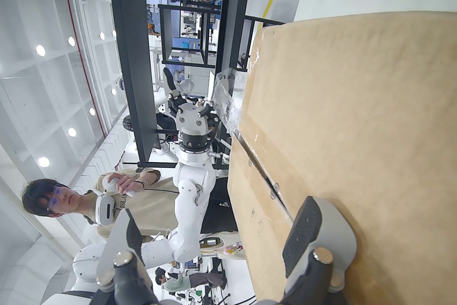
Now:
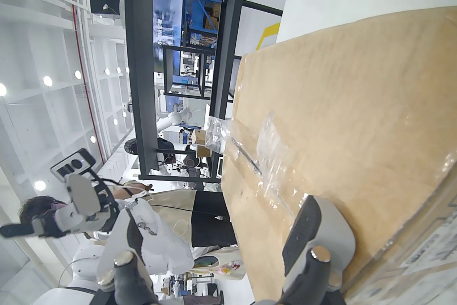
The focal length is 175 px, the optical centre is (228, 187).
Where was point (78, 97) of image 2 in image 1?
[74, 66]
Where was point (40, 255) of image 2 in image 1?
[51, 230]
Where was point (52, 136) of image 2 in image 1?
[50, 109]
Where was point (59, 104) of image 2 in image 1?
[54, 75]
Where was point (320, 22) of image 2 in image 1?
out of view
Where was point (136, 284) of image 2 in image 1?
on the gripper
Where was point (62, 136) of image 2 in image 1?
[60, 109]
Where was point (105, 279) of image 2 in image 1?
on the gripper
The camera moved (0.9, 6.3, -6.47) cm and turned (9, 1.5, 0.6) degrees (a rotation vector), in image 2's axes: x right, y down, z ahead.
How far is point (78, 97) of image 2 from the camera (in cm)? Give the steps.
Match in image 1: (74, 66)
Lens distortion: too large to triangulate
Depth: about 384.1 cm
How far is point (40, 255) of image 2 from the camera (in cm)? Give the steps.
Match in image 1: (51, 230)
Lens distortion: too large to triangulate
Depth: about 225.4 cm
